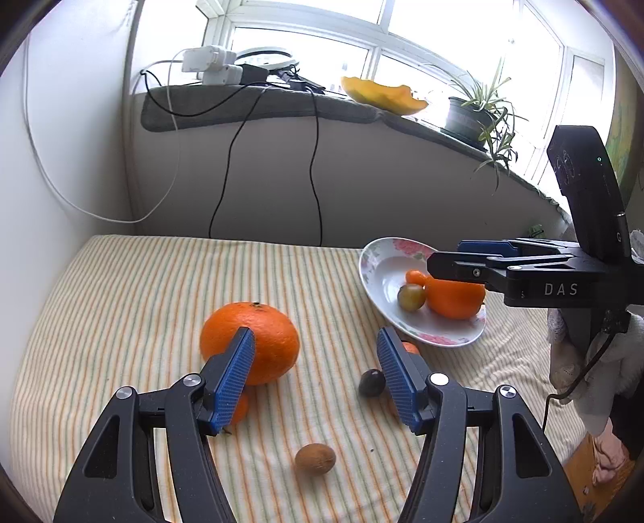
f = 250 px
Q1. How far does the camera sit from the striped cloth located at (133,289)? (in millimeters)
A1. 210 mm

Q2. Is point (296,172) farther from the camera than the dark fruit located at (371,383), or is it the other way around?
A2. point (296,172)

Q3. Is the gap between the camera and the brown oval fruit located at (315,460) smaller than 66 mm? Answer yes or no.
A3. no

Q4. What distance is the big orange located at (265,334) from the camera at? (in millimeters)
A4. 152 mm

